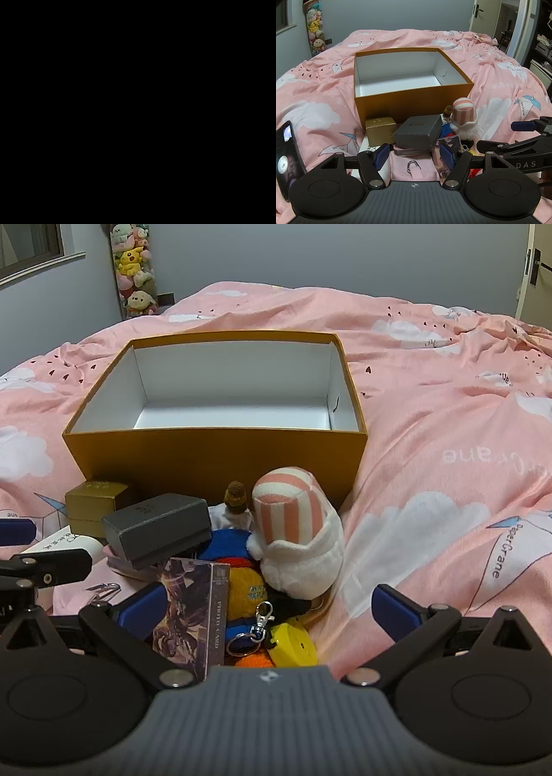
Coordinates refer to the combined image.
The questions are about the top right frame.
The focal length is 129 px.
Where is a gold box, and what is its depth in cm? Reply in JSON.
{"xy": [380, 131], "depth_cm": 25.6}
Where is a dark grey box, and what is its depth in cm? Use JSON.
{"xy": [419, 133], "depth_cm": 23.5}
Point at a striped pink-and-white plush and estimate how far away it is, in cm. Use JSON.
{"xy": [464, 117], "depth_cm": 27.0}
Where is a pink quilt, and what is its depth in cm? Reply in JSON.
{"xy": [500, 83], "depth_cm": 33.0}
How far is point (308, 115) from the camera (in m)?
0.196
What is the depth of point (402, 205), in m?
0.046
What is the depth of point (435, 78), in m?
0.488
